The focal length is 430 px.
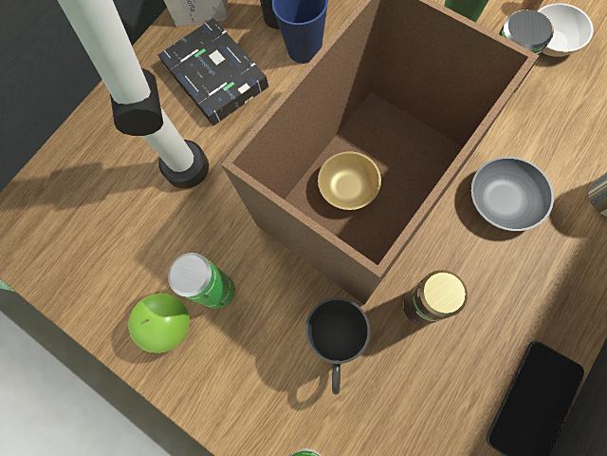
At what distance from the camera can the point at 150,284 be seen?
64.6 cm

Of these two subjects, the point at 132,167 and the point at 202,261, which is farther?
the point at 132,167

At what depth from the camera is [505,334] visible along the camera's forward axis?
590mm

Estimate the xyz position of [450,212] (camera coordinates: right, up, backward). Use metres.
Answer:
(0.222, 0.024, -0.646)

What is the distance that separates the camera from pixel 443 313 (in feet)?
1.56

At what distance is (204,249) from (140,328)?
0.15 m

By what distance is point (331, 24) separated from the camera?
0.76 metres

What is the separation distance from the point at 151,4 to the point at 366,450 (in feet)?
3.19

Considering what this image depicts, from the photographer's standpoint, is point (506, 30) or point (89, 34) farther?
point (506, 30)

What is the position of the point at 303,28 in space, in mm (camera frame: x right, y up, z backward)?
(-1, 300, -645)

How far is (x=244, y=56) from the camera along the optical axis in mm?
717

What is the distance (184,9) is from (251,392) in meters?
0.64

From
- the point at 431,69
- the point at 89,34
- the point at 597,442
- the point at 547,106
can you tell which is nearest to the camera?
the point at 89,34

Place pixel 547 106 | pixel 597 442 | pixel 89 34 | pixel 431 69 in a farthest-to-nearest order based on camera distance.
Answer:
1. pixel 547 106
2. pixel 431 69
3. pixel 597 442
4. pixel 89 34

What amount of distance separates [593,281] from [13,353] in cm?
83.7

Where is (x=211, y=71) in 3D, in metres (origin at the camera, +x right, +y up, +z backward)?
(-0.153, 0.259, -0.713)

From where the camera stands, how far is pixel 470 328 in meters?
0.60

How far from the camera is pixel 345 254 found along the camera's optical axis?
41.8 centimetres

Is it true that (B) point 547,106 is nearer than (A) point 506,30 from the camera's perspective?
No

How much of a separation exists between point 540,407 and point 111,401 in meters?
0.63

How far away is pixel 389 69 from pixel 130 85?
366 millimetres

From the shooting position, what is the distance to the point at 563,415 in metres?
0.55

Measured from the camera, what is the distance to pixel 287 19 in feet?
2.33
